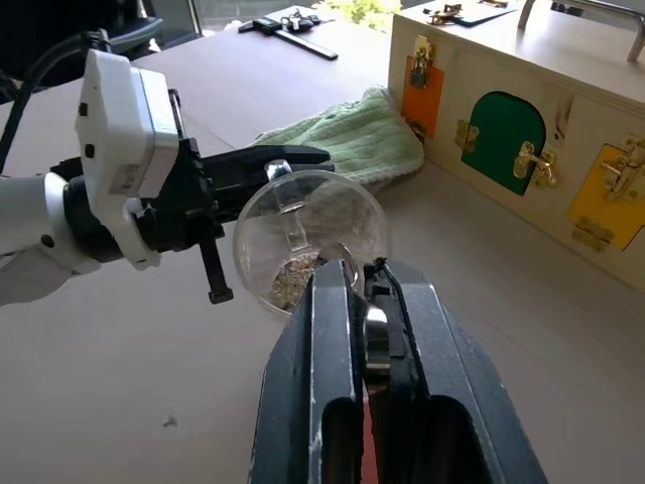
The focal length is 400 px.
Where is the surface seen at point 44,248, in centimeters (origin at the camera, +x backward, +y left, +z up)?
(-19.0, 13.2, -0.2)

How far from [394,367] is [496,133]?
301 mm

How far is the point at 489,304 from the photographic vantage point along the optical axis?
295 mm

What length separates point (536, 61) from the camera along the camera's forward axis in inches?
10.59

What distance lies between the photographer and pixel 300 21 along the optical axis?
652mm

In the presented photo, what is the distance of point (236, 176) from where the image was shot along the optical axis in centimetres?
22.0

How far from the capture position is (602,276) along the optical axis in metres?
0.303

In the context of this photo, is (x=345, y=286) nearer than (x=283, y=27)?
Yes

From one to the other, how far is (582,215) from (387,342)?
285 mm

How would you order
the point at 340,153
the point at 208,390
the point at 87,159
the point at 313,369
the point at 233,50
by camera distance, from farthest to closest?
the point at 233,50 → the point at 340,153 → the point at 208,390 → the point at 87,159 → the point at 313,369

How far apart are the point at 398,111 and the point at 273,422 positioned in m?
0.374

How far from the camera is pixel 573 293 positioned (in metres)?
0.297

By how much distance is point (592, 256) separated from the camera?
0.299m

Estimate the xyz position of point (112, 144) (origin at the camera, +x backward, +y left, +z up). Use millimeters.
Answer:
(-144, 75, 36)

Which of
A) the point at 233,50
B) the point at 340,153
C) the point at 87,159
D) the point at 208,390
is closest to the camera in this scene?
the point at 87,159

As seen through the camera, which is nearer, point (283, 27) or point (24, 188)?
point (24, 188)

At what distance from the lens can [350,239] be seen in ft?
0.629

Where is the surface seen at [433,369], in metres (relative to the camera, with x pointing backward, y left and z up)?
(-0.063, -0.018, -0.020)

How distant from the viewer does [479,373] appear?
0.064 m

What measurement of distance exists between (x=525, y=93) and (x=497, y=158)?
0.189 ft

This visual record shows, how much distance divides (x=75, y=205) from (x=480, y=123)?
29.3 cm

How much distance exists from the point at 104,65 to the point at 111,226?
7.0 cm

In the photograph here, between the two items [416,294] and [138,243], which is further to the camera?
[138,243]
